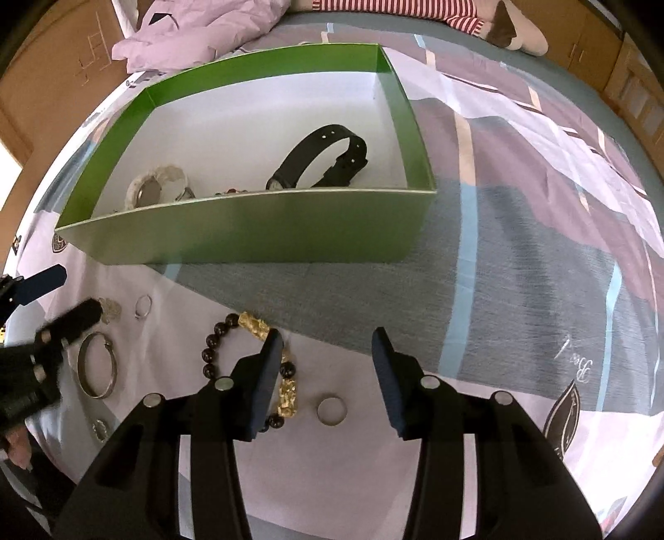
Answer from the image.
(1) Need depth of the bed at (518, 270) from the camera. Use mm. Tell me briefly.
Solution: The bed at (518, 270) appears at a camera distance of 153 millimetres.
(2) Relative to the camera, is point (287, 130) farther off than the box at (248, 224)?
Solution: Yep.
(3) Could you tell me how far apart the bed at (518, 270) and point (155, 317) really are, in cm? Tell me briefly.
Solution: The direct distance between the bed at (518, 270) and point (155, 317) works out to 27.6 centimetres.
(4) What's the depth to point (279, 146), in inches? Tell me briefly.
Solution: Measured from the camera, point (279, 146) is 8.5 inches away.
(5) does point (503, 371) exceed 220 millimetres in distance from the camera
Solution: Nope.
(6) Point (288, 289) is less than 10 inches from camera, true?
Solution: Yep.
